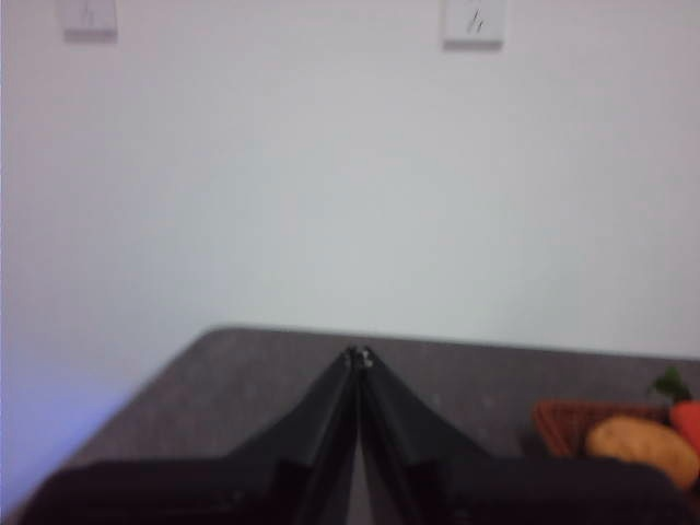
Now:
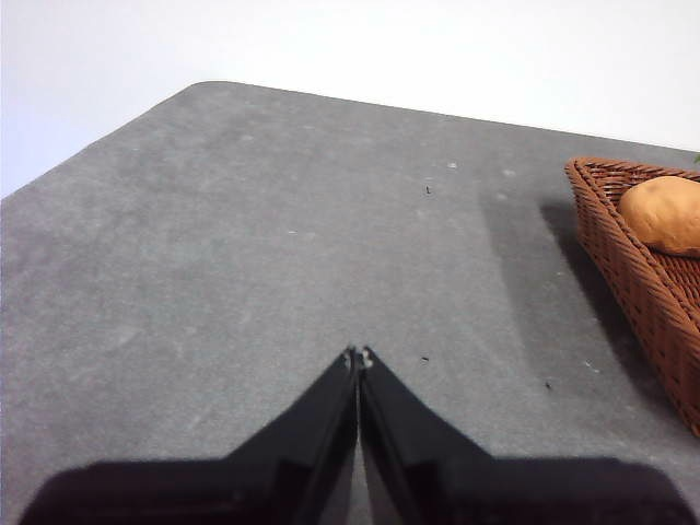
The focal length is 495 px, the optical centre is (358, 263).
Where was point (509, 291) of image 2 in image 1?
out of view
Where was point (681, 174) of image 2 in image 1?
[634, 412]
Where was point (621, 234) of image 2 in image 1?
hidden
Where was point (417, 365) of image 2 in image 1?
out of view
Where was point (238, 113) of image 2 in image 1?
[244, 362]
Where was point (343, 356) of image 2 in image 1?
on the gripper
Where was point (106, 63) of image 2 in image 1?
[128, 321]
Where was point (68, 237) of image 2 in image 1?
out of view
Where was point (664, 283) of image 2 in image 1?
out of view
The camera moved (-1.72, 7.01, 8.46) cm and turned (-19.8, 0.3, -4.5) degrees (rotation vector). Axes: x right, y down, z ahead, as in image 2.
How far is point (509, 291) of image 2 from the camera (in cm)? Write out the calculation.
Match in image 1: out of view, so can't triangulate
Depth ≈ 37.1 cm
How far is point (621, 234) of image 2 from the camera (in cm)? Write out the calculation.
Match in image 1: hidden, so can't triangulate
Depth ≈ 33.3 cm
